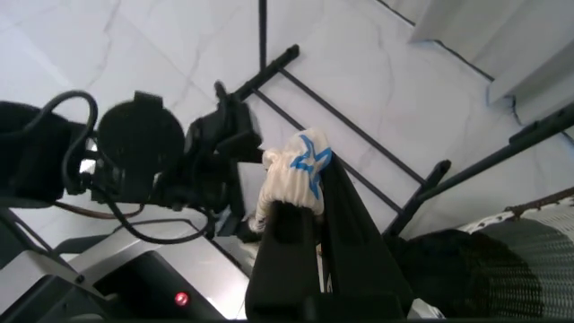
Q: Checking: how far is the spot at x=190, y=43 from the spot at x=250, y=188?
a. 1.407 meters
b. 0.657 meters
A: b.
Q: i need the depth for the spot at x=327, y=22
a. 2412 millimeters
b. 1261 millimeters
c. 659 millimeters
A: b.
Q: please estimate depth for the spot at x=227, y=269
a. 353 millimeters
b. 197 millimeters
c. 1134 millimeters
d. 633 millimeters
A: d.
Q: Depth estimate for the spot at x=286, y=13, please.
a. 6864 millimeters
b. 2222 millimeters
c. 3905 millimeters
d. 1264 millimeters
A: d.
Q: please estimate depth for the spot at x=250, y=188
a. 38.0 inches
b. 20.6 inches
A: a.
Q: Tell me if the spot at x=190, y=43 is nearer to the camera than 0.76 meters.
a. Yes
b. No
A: b.
